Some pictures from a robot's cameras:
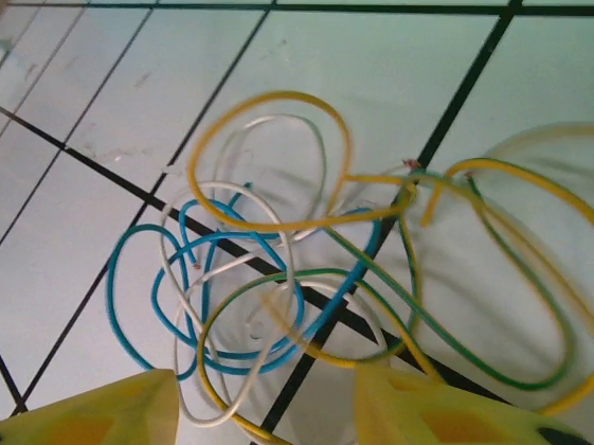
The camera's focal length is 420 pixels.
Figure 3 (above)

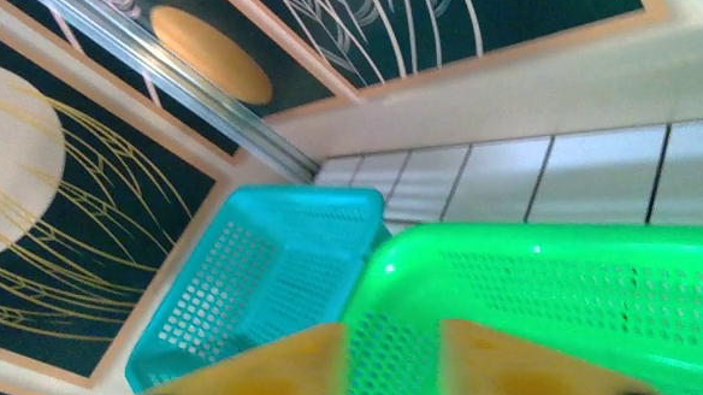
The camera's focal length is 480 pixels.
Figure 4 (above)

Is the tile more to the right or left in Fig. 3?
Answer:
Left
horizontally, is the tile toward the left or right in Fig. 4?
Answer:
Right
